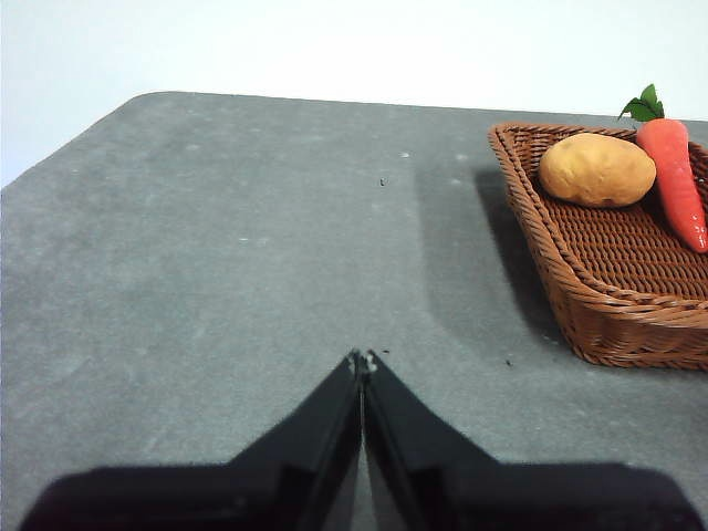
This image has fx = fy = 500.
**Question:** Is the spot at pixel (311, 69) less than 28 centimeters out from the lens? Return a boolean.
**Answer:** false

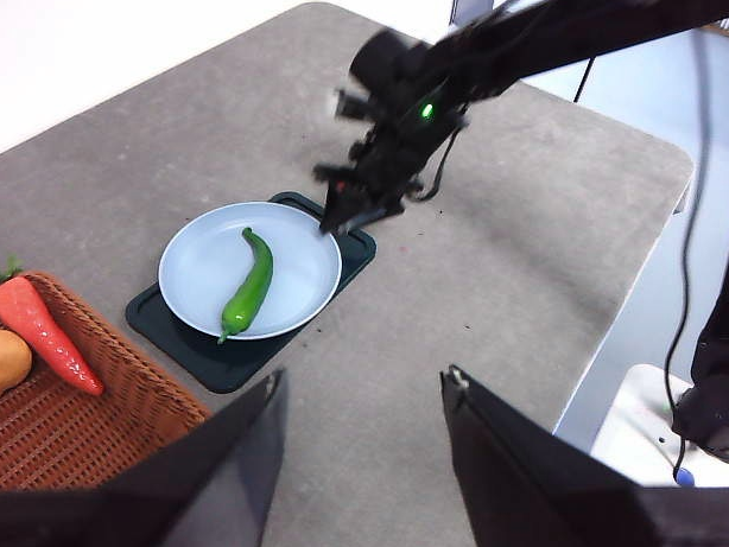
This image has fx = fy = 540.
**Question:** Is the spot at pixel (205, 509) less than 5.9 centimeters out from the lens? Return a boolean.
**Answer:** false

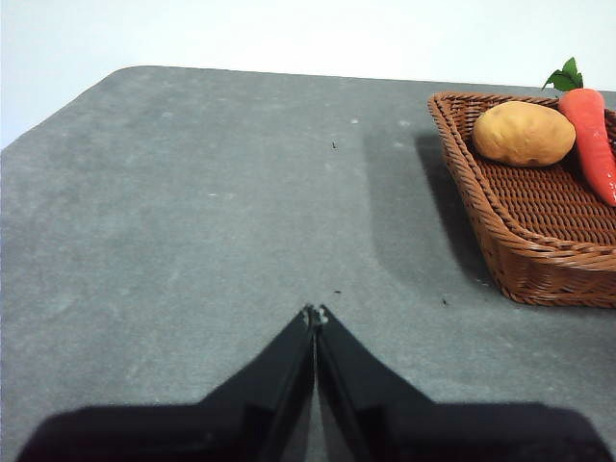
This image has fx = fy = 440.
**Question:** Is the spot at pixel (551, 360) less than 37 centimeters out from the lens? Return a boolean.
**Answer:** true

